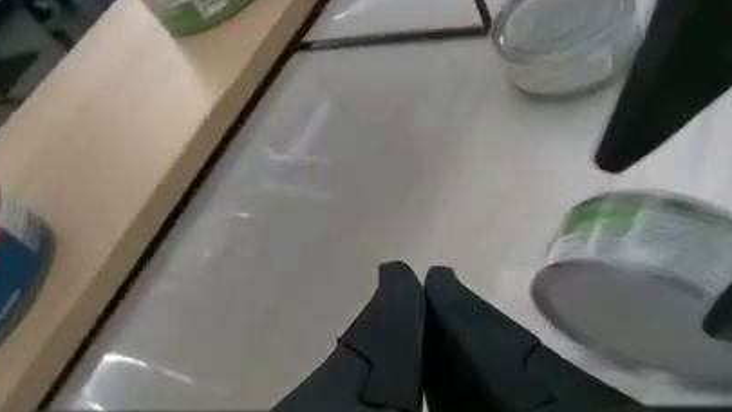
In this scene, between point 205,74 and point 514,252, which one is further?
point 514,252

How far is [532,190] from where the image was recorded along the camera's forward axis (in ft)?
1.107

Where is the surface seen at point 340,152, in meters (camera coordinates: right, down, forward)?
(-0.019, -0.040, 0.441)

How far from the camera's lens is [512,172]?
35.2 cm

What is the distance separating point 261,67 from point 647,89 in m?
0.171

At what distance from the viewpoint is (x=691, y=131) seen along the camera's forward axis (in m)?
0.312

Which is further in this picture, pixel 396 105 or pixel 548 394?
pixel 396 105

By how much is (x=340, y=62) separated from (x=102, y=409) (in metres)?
0.332

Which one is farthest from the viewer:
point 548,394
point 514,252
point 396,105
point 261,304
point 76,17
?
point 76,17

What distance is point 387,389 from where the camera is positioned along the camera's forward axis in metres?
0.063

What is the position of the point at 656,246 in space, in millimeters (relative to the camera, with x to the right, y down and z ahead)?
(83, 12, 167)

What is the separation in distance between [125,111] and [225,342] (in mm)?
162

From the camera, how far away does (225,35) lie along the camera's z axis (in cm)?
29.2

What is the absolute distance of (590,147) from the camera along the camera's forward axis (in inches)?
13.25

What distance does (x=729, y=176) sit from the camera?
288 millimetres

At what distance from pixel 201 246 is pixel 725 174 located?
1.140 feet

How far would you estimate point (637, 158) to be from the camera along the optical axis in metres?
0.183
